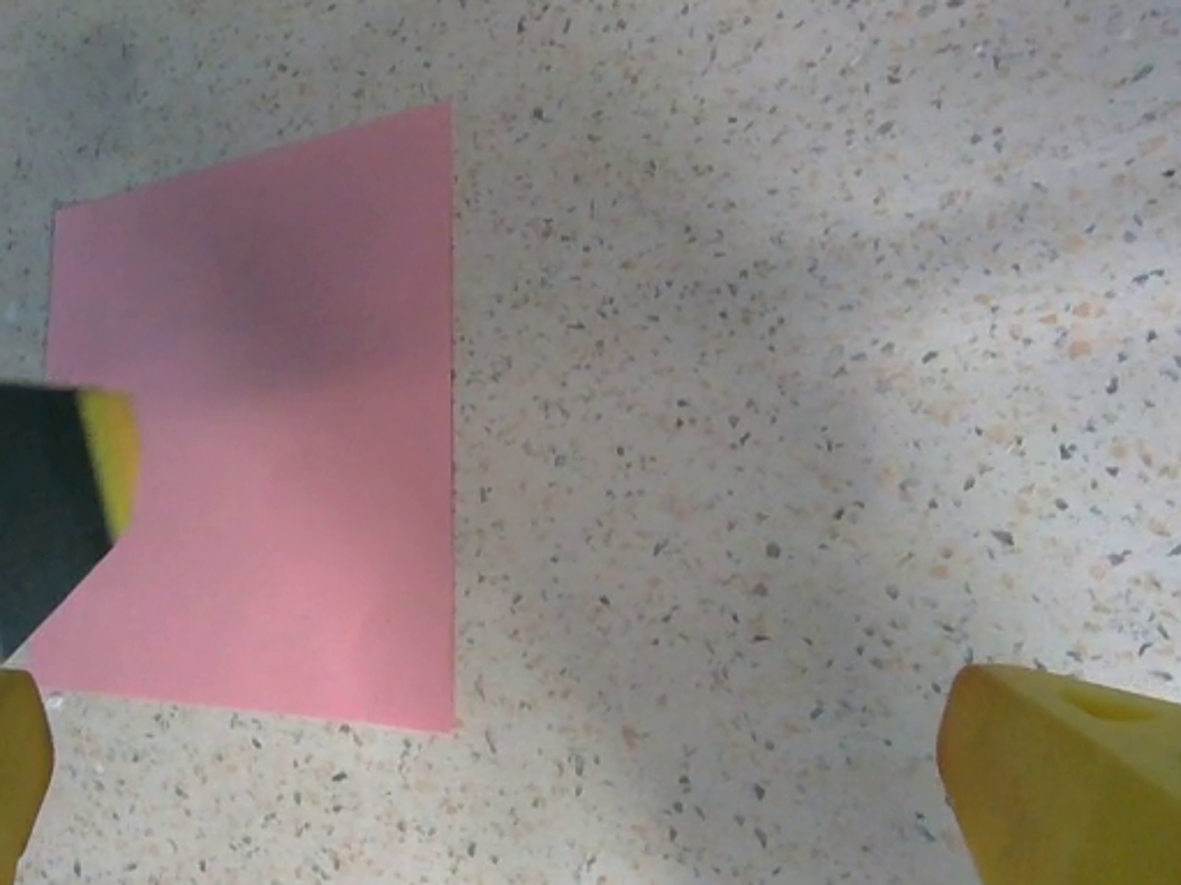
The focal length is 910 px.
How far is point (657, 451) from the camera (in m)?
0.24
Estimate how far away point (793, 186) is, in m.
0.23
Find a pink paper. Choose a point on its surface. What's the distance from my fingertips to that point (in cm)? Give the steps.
Where the fingertips would meet: pixel (490, 715), depth ≈ 9.3 cm
Pink paper: pixel (266, 299), depth ≈ 31.9 cm
Forward = object depth − fingertip depth = 31.9 − 9.3 = 22.6 cm
Right of the fingertips ≈ -7.5 cm
Down from the fingertips ≈ -6.3 cm
Straight-line distance = √(forward² + right² + down²) = √(22.6² + (-7.5)² + (-6.3)²) = 24.6 cm
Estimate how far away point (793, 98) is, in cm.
23.8
